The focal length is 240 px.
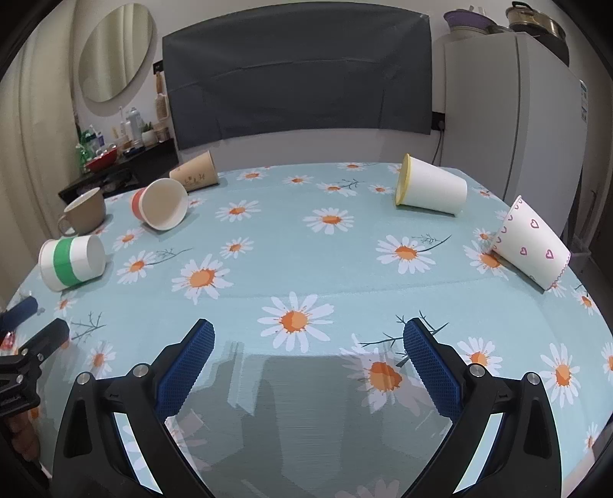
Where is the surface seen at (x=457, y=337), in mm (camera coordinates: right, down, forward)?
(113, 62, 141)

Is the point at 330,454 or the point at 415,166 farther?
the point at 415,166

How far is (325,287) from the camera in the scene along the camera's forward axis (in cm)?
19.4

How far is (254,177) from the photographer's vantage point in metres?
0.430

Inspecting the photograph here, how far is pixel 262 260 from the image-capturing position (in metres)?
0.227

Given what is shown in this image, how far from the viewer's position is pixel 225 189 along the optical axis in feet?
1.283

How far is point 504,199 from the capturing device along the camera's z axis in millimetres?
538

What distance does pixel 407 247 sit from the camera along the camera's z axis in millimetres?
230

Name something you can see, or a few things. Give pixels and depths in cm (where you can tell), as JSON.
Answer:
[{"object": "heart-print cup", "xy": [532, 243]}, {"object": "yellow-rimmed cup", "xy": [430, 188], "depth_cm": 25.7}]

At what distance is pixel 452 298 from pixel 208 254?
0.244 meters

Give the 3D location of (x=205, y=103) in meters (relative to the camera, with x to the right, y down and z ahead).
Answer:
(-0.427, -0.650, 0.794)

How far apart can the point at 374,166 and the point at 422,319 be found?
37.8 cm

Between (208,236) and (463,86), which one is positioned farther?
(463,86)

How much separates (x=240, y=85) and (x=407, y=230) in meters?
0.914

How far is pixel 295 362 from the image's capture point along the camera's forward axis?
0.465 ft

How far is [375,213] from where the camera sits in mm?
289

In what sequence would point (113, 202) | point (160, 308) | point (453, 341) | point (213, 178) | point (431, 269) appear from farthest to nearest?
point (113, 202) > point (213, 178) > point (431, 269) > point (160, 308) > point (453, 341)

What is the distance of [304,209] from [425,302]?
193mm
